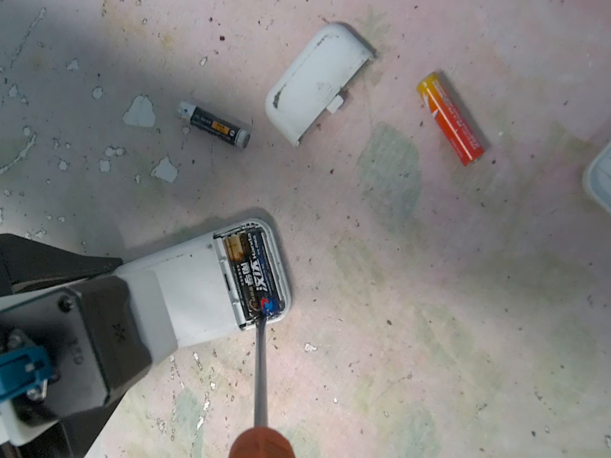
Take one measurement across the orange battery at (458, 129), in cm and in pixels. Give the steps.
Physical size: about 4.3 cm
Edges: (426, 78), (477, 158)
Size in pixels = sqrt((477 - 426)^2 + (158 - 78)^2) = 95 px
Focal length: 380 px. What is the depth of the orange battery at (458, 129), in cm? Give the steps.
Depth = focal length * physical size / size in pixels = 380 * 4.3 / 95 = 17.2 cm
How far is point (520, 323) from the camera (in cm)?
18.8
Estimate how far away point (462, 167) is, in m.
0.187
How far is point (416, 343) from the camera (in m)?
0.202
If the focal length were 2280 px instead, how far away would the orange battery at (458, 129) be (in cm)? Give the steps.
Depth = focal length * physical size / size in pixels = 2280 * 4.3 / 95 = 103.2 cm
